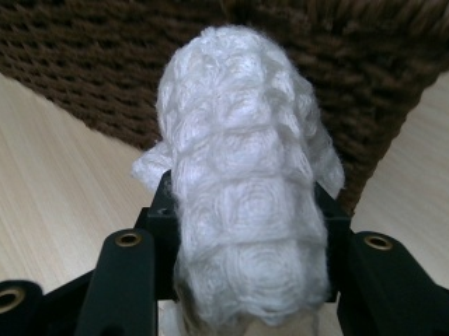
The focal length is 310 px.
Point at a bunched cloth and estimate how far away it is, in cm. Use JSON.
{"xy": [244, 210], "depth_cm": 6.1}
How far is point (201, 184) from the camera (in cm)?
6.8
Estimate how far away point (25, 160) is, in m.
0.224
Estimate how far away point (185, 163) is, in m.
0.072
